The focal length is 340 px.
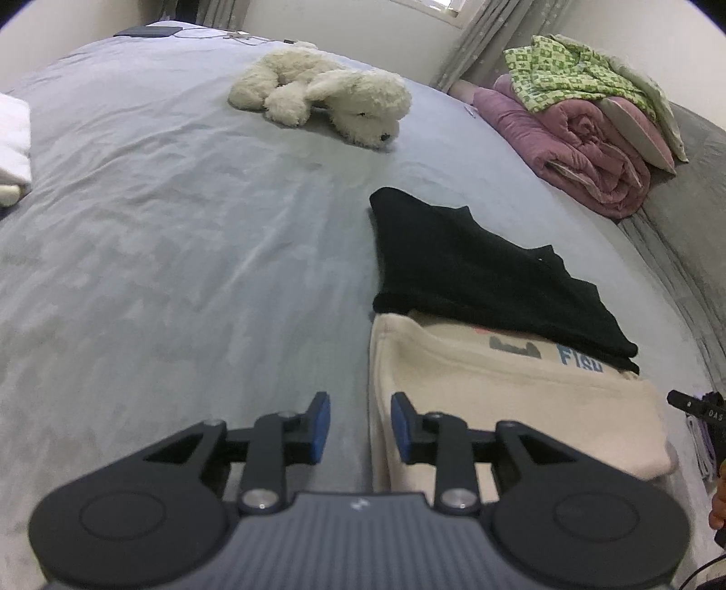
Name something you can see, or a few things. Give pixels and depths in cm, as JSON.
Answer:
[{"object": "white plush dog", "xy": [327, 95], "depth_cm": 39.6}, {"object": "folded cream shirt", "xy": [499, 400], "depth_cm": 23.3}, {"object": "folded black garment", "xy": [477, 272], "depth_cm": 30.9}, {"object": "green patterned cloth", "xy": [563, 73], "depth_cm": 74.8}, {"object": "grey bed", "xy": [182, 250], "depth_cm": 22.1}]

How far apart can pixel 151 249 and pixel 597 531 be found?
0.898 ft

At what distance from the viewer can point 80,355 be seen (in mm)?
146

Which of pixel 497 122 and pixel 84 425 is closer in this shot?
pixel 84 425

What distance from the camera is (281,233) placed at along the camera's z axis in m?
0.269

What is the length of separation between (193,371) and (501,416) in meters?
0.205

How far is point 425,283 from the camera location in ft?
0.857

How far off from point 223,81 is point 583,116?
0.960 m

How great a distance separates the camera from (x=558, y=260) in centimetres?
41.0

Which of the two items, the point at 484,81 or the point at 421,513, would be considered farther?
the point at 484,81

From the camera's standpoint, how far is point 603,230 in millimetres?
769

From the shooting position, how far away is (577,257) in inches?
20.61

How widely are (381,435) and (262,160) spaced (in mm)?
308

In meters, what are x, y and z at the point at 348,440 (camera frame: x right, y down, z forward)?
(-0.007, 0.069, 0.183)

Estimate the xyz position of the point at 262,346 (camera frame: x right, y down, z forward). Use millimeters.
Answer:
(-59, 16, 200)

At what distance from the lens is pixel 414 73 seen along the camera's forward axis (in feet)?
6.241

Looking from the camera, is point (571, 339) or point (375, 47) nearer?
point (571, 339)

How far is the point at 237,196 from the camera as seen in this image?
28.2 cm
